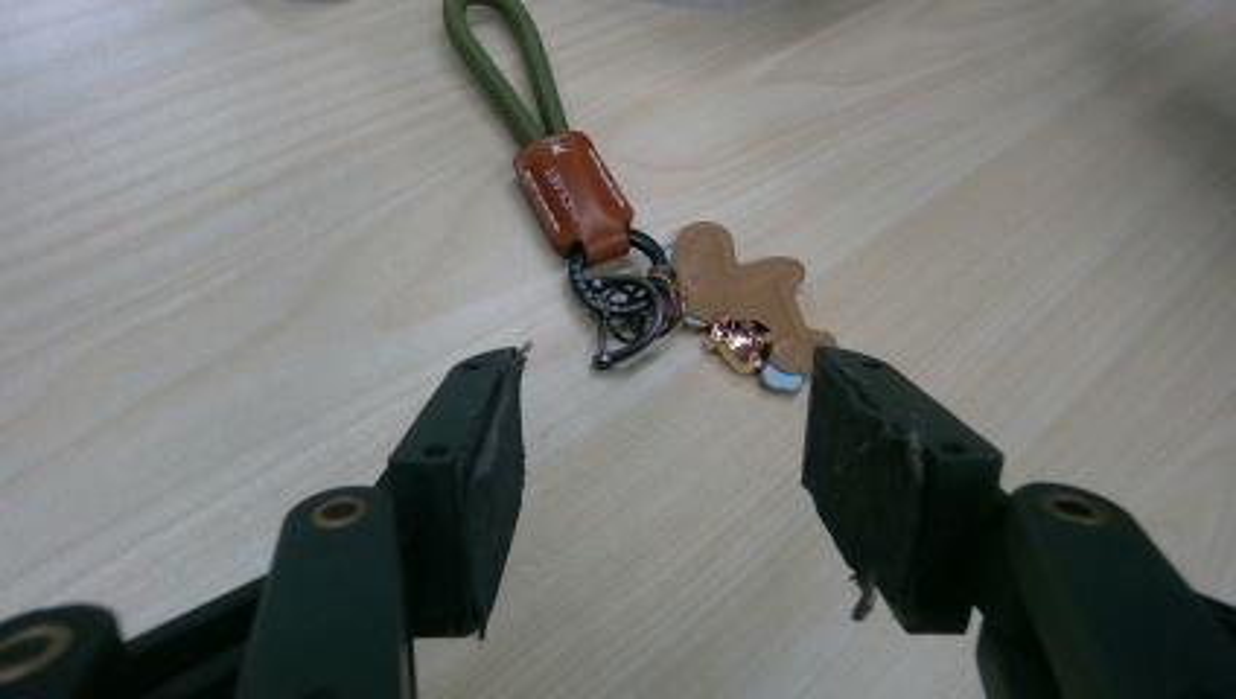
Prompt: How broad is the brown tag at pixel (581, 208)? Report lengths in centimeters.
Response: ~2.5 cm

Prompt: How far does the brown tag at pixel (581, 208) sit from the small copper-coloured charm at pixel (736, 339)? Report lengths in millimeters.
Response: ~57 mm

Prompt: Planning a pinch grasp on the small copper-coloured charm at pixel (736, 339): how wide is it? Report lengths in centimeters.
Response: ~1.8 cm

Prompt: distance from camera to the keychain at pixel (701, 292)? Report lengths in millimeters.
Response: ~183 mm

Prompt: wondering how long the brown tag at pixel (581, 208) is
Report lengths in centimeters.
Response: ~3.9 cm

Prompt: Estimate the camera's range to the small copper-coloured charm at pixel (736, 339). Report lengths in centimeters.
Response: ~17.9 cm

